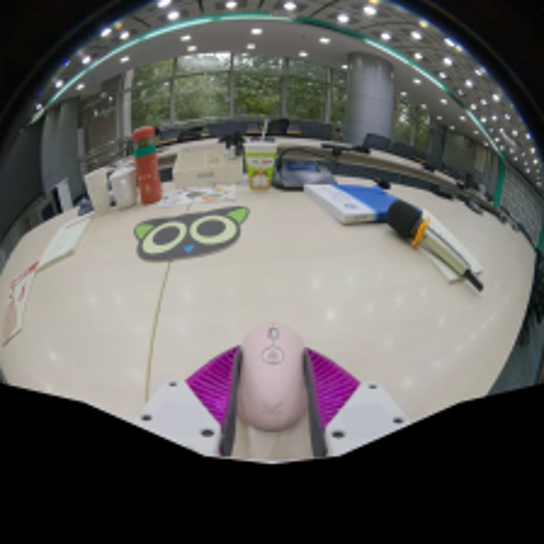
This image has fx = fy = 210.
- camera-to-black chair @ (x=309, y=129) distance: 2.69m
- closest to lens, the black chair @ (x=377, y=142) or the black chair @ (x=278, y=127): the black chair @ (x=278, y=127)
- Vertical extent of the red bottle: 0.20m
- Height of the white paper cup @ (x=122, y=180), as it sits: 0.11m
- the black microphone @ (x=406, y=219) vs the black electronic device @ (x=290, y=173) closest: the black microphone
